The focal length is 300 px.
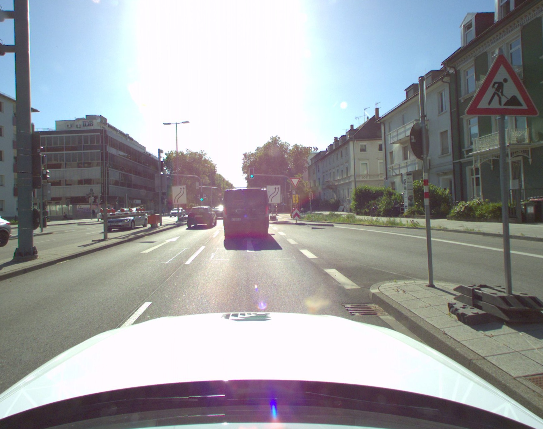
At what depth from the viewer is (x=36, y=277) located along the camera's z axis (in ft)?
19.5

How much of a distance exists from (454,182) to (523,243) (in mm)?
18148

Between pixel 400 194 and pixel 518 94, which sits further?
pixel 400 194

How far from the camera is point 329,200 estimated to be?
56508 millimetres

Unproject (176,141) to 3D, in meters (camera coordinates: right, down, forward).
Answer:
(-8.33, -6.25, 24.80)

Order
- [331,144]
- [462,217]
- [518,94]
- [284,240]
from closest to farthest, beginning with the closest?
[518,94], [284,240], [462,217], [331,144]

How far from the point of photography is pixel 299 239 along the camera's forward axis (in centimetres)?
1244

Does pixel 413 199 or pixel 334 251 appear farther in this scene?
pixel 413 199

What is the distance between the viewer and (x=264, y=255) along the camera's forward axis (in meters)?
8.75

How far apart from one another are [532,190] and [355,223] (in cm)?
1021

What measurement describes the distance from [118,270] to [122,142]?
63.1 meters

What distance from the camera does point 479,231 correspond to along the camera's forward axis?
39.2 feet

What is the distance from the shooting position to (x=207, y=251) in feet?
31.1

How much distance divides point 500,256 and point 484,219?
1067cm

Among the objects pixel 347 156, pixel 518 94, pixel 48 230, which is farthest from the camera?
pixel 347 156

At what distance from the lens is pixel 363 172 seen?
161 ft

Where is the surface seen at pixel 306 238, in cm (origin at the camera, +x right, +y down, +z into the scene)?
(135, 96, 1238)

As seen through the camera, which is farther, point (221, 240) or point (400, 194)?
point (400, 194)

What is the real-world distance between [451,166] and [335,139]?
163 ft

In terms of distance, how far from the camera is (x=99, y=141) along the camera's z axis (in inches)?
2081

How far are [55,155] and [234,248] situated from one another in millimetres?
59369

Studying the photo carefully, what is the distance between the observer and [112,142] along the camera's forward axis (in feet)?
183

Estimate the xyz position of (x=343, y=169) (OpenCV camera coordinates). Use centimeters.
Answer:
(1226, -785, 5320)
